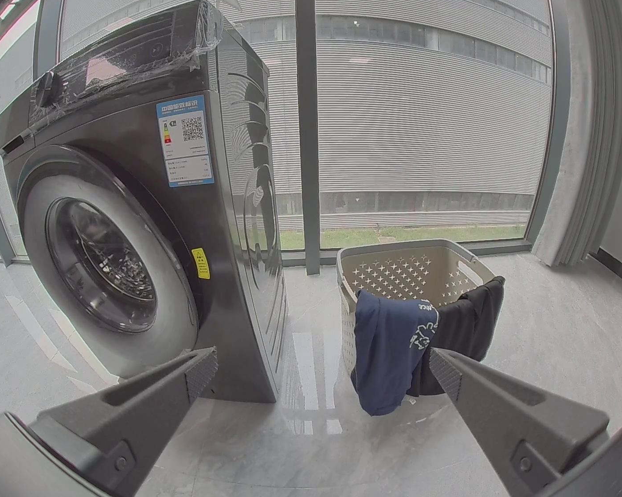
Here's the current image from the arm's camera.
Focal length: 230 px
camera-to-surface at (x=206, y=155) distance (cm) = 25.5
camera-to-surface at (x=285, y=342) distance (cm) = 77.4
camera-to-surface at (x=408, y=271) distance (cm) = 68.5
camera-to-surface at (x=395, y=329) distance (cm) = 39.3
